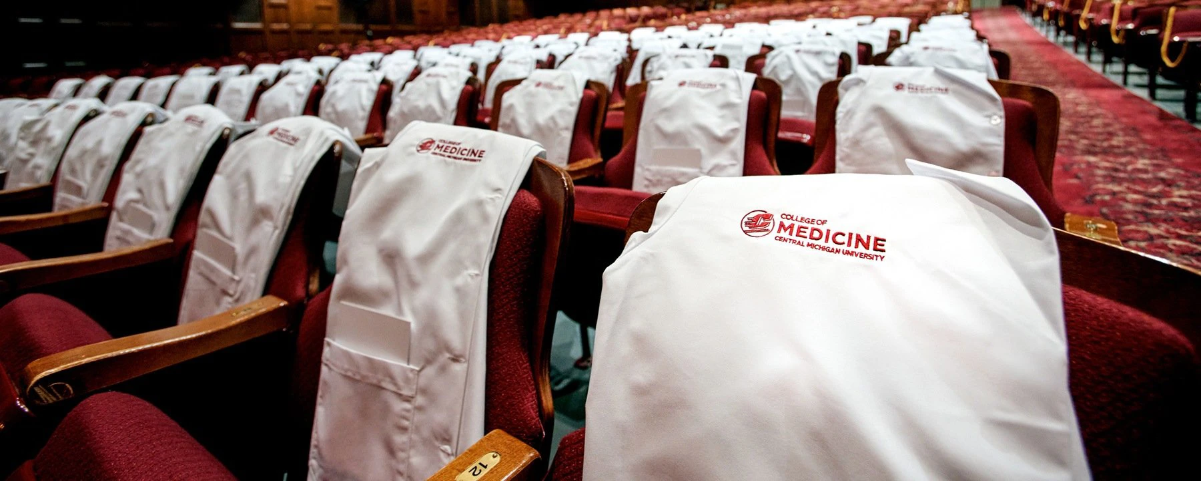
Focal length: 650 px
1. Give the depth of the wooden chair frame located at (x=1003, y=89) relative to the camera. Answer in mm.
1324 mm
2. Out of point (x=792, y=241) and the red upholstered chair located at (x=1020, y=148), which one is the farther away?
The red upholstered chair located at (x=1020, y=148)
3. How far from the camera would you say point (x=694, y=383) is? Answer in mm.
621 mm
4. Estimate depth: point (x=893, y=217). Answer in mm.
624 mm
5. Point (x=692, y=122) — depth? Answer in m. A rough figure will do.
1.74 m
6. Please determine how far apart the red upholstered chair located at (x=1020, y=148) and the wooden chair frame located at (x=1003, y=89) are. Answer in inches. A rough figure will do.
5 in
